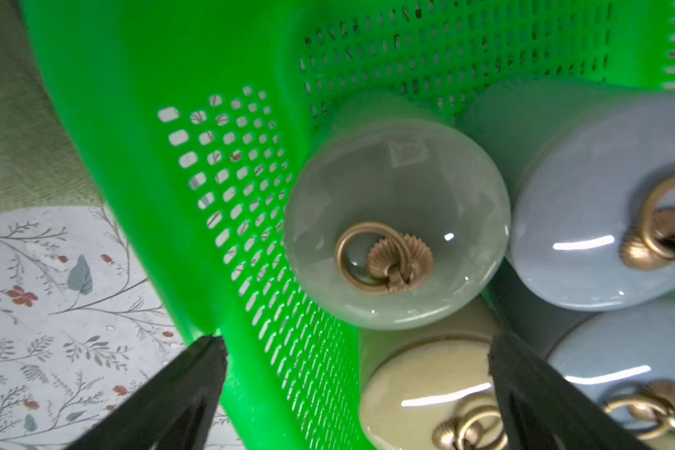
The in-plane displacement between the gripper axis and the tea canister at pixel <627, 167> amounts to 8.2 cm to the right and 5.1 cm up.
To grasp the bright green basket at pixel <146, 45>, the jaws have to slide left.
In this image, the depth of the tea canister at pixel <627, 167> is roughly 9.3 cm.
The gripper's remaining advance to be level with the bright green basket is 3.6 cm.
The tool-frame vertical offset from the gripper line to the bright green basket comes out to 8.3 cm up.
